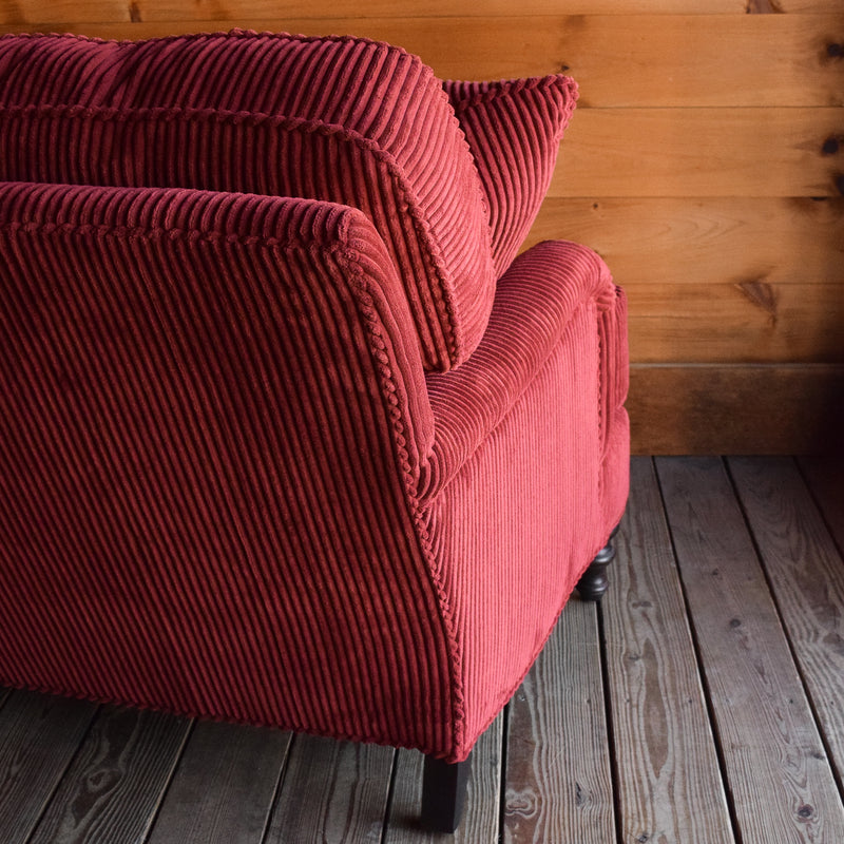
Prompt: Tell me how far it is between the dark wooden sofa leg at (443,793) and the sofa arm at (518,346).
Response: 0.62 meters

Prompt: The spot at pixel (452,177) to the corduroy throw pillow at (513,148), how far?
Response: 0.22 meters

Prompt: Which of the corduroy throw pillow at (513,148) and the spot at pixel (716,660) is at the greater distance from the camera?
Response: The spot at pixel (716,660)

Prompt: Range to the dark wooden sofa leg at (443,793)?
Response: 2.26 meters

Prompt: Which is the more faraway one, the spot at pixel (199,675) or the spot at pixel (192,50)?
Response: The spot at pixel (199,675)

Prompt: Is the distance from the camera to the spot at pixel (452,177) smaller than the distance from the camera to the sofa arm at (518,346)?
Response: Yes

